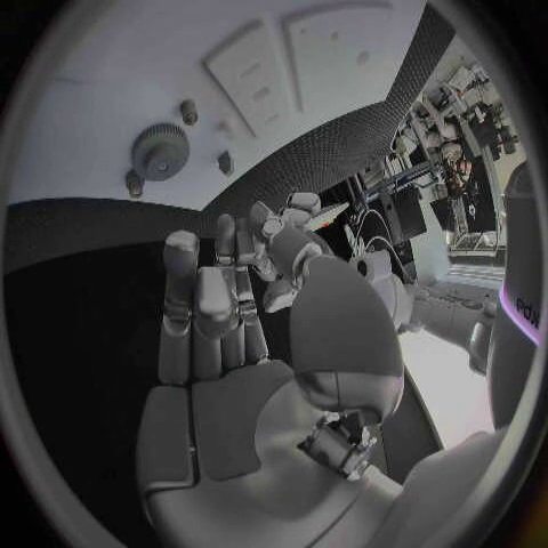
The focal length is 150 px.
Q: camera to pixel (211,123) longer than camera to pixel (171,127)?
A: Yes.
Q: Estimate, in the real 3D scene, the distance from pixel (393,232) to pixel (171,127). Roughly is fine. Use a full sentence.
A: Taking depth into account, pixel (393,232) and pixel (171,127) are 126 centimetres apart.
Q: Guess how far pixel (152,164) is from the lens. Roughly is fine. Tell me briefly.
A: The photo places pixel (152,164) at a depth of 11 centimetres.
